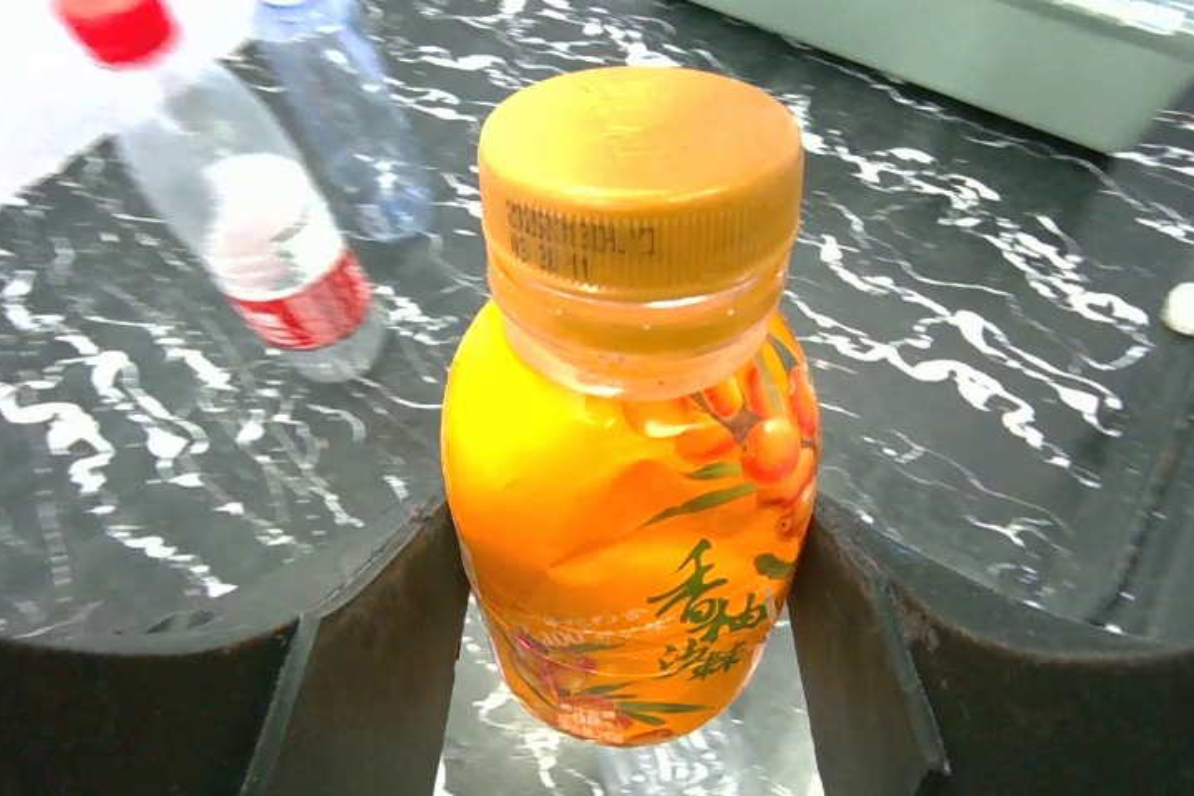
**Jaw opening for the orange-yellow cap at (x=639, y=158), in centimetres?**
3.6

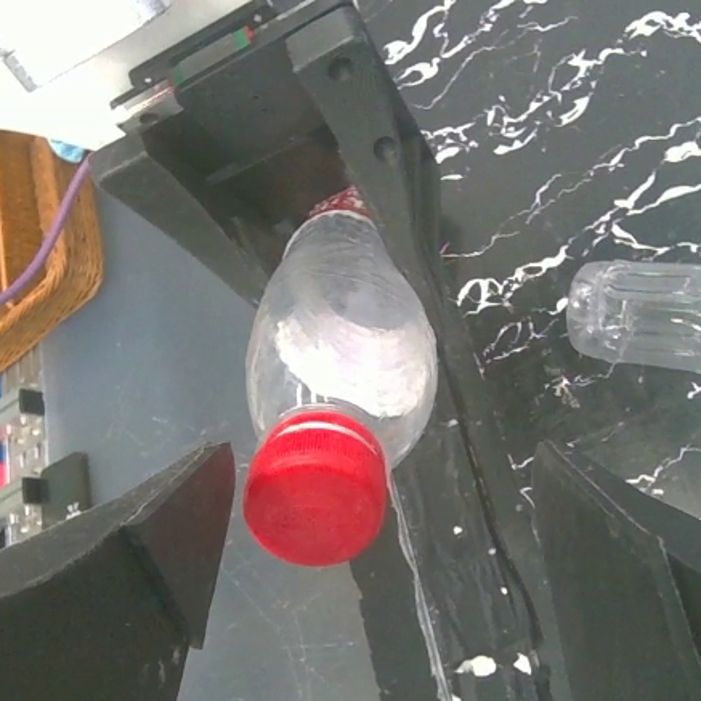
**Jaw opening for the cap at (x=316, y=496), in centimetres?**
3.0

